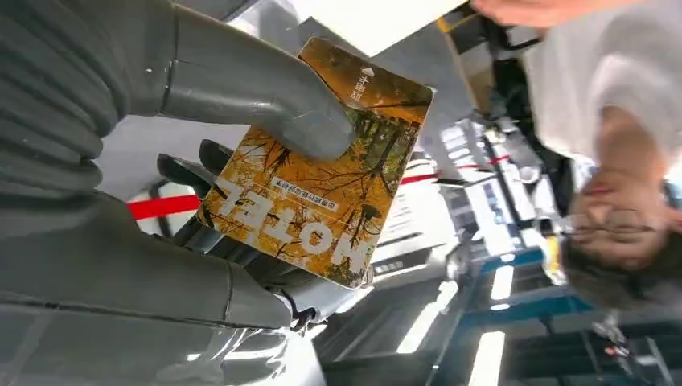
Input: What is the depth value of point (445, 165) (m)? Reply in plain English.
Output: Close to 3.45 m.
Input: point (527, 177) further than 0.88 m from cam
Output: Yes.
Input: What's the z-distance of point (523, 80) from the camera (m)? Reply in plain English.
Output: Its depth is about 1.81 m.
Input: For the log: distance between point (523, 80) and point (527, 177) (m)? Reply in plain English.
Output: They're about 0.54 m apart.
